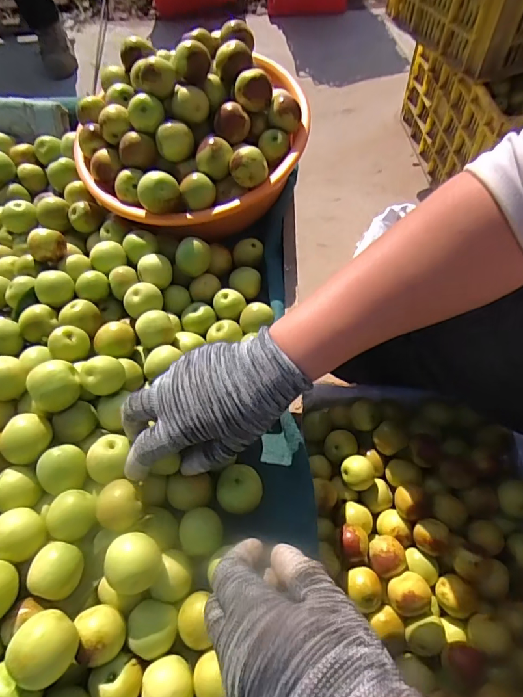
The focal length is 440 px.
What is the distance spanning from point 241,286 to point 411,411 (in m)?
0.256

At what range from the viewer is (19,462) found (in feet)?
1.107

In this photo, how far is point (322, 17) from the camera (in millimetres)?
1726

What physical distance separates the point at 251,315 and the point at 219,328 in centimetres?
3.5

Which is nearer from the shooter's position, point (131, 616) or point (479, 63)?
point (131, 616)

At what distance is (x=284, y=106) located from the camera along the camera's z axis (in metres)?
0.456

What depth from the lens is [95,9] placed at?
186.7 centimetres

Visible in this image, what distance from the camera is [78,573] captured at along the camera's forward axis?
0.999 feet

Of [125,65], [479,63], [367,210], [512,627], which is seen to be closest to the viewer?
[512,627]

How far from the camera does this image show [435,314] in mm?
314

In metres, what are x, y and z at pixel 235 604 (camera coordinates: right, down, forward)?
(-0.014, 0.134, 0.229)

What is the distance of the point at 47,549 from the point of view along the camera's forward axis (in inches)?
11.98

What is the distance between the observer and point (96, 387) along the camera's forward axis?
35.0 centimetres

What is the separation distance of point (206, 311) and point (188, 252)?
2.48 inches

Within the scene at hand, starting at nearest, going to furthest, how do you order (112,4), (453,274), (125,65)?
(453,274), (125,65), (112,4)

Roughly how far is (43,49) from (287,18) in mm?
921

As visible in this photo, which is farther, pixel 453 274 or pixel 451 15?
pixel 451 15

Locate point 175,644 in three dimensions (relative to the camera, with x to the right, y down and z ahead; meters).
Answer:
(-0.060, 0.205, 0.304)

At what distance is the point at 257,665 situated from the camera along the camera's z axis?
20.6 cm

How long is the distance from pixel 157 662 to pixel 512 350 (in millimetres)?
356

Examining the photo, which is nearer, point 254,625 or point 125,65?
point 254,625

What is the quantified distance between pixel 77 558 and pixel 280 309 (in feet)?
0.912

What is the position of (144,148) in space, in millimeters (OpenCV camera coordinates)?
(-121, -208, 447)
